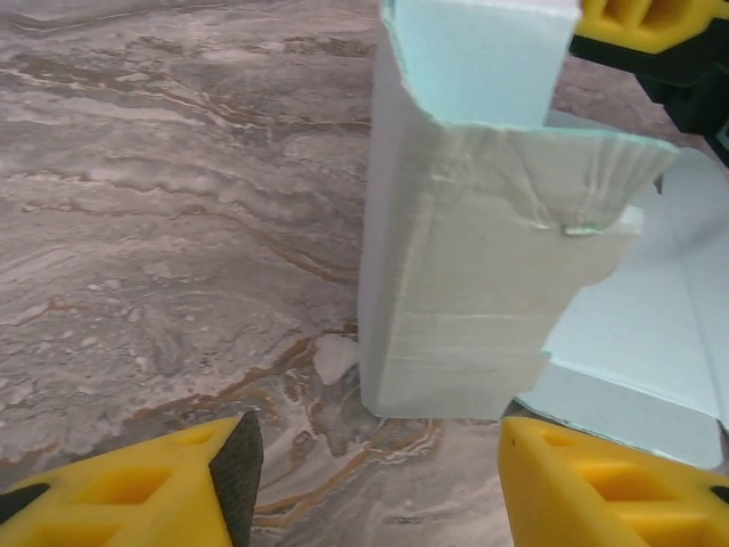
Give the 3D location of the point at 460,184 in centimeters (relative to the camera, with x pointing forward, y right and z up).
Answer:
(7.2, 1.5, 1.5)

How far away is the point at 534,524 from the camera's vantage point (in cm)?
7.3

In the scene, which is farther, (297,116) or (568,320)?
(297,116)

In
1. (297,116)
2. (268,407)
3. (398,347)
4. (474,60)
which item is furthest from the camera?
(297,116)

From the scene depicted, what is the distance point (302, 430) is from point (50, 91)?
22.0cm

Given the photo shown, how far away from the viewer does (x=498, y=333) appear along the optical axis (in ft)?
0.36

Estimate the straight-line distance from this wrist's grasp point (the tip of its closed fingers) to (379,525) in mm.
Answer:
48

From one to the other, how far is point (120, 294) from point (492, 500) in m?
0.14

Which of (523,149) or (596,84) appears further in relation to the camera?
(596,84)

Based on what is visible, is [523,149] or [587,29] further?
[587,29]

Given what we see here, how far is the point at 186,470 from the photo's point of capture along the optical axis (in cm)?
6.8

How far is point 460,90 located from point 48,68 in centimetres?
25.1

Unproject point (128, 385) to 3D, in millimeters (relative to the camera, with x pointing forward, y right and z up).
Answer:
(138, -75, -35)

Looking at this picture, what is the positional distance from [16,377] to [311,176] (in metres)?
0.14

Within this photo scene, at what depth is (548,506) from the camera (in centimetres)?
6.8

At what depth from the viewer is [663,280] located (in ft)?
0.69

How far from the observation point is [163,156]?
209 millimetres

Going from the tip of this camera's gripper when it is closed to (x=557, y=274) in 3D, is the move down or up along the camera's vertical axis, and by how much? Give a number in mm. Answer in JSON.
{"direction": "up", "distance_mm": 35}

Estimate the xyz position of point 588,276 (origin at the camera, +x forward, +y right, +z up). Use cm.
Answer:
(9.2, 4.5, 0.0)

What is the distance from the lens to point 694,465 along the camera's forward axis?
0.499ft

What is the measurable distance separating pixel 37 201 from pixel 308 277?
0.12m

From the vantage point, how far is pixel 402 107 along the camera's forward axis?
0.225ft

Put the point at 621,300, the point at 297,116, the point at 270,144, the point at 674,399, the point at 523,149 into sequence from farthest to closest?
1. the point at 297,116
2. the point at 270,144
3. the point at 621,300
4. the point at 674,399
5. the point at 523,149

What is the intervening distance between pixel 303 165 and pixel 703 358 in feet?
0.64

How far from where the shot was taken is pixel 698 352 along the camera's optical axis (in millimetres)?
184

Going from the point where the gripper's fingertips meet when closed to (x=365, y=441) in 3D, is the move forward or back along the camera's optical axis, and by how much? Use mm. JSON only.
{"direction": "forward", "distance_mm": 46}

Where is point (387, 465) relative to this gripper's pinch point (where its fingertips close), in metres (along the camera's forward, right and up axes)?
(0.043, 0.004, -0.023)
